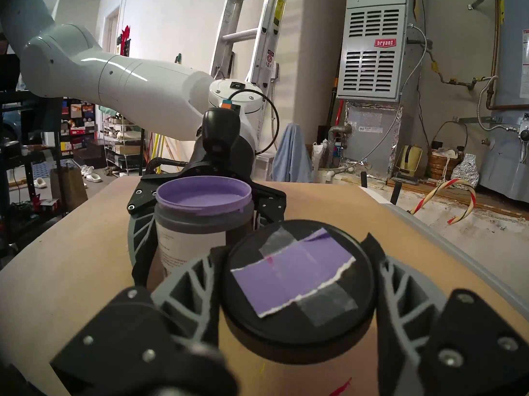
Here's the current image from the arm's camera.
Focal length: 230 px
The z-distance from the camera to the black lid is 8.9 cm.
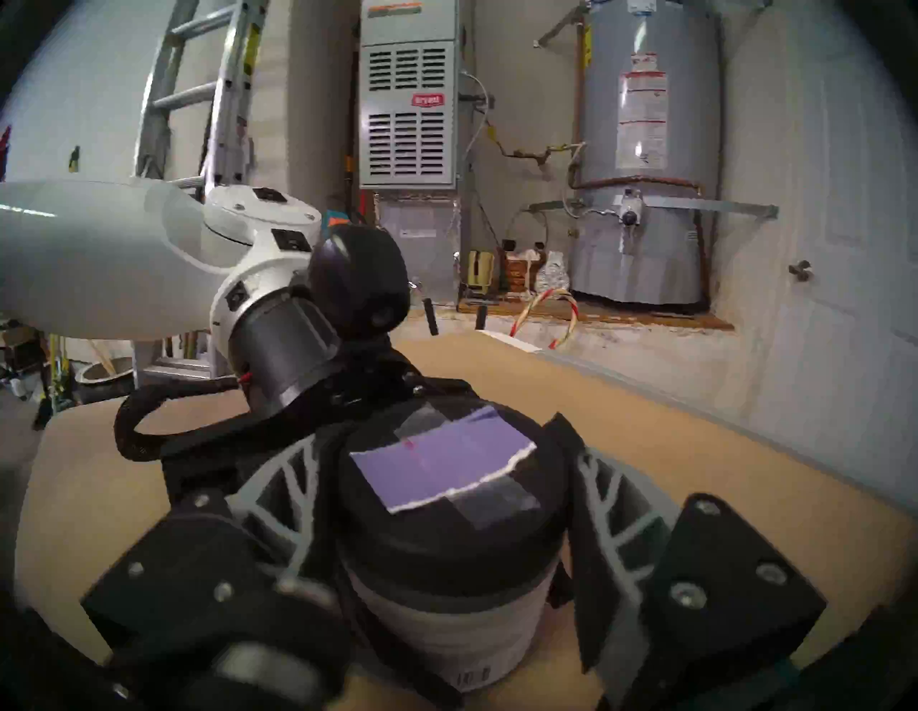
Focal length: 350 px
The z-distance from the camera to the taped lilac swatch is 9.7 cm.
